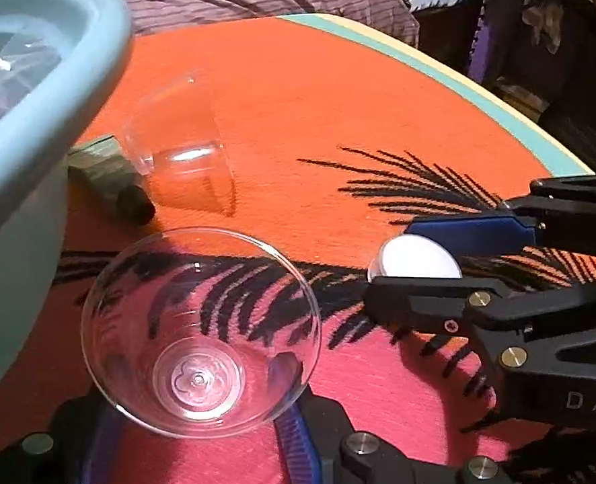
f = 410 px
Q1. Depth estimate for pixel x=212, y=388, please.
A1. about 0.12 m

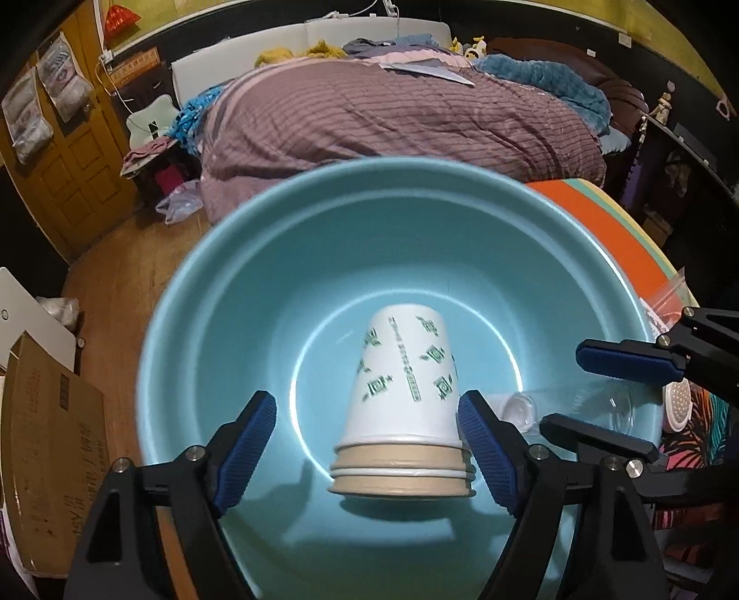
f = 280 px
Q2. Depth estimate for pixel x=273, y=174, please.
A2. about 0.41 m

